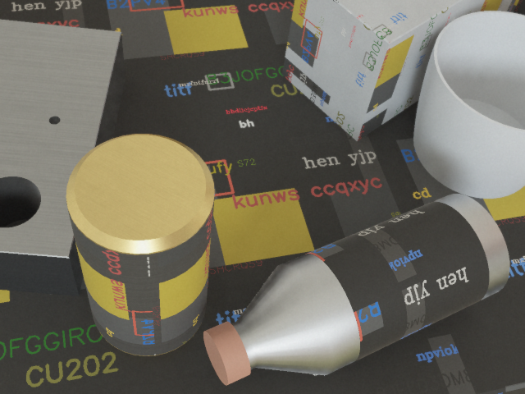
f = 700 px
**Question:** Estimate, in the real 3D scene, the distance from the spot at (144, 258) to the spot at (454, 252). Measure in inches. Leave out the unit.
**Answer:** 6.9

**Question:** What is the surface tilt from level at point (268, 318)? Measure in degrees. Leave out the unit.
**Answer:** 30

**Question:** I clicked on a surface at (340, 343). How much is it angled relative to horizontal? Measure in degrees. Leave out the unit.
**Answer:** 55

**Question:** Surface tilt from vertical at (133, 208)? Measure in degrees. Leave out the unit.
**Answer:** 90

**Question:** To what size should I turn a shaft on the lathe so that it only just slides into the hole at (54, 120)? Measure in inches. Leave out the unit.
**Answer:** 0.3

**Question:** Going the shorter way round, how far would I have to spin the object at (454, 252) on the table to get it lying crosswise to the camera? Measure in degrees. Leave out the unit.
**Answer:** 27

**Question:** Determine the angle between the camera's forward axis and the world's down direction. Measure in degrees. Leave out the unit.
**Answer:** 35

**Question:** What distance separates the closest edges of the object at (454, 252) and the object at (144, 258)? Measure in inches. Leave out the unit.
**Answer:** 0.4

